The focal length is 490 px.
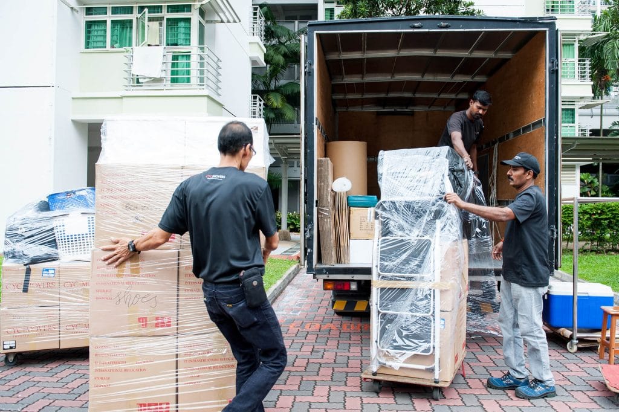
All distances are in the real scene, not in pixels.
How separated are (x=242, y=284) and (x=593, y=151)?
44.4 ft

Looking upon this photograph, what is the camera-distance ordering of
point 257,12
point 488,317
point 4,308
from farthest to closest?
point 257,12 > point 488,317 > point 4,308

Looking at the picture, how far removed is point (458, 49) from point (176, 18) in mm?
8878

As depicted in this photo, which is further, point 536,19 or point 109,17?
point 109,17

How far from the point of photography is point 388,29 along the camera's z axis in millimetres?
5000

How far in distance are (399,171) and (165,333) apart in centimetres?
237

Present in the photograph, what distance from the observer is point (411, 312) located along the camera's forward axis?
12.0 feet

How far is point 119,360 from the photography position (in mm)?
3141

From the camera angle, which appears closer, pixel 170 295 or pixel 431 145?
pixel 170 295

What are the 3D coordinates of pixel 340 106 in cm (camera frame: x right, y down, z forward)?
(52, -167, 824)

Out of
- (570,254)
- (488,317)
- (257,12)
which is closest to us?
(488,317)

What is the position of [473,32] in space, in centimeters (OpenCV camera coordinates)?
(183, -193, 547)

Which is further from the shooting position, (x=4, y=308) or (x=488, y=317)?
(x=488, y=317)

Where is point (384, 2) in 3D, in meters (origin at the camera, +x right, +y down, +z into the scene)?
(1.81, -4.92, 11.90)

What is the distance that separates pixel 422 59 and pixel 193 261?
15.2 ft

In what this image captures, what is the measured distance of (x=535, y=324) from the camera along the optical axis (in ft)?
12.1

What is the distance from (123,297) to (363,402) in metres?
1.87

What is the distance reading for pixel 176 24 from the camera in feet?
41.5

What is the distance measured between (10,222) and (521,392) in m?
4.61

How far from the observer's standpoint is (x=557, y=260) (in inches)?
189

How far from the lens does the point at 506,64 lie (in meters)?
6.31

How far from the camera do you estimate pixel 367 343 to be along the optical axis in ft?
17.0

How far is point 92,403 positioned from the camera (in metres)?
3.14
